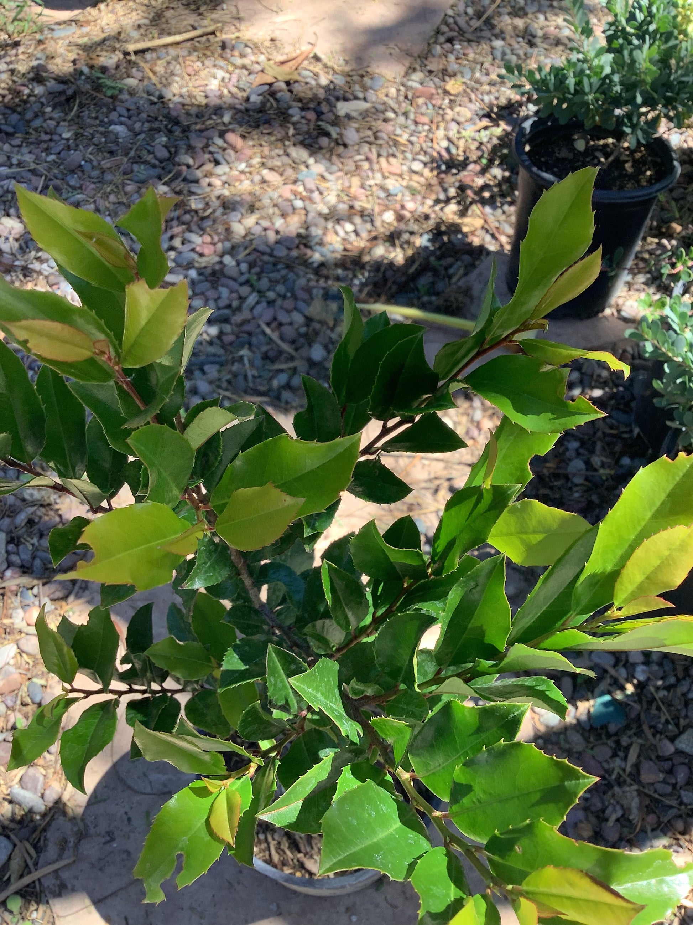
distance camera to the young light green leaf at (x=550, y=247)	483mm
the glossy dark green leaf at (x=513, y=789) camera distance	485mm
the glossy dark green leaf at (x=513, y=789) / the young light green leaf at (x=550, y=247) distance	251mm
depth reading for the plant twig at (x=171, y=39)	1317mm
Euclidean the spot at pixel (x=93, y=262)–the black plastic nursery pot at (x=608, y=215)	686mm
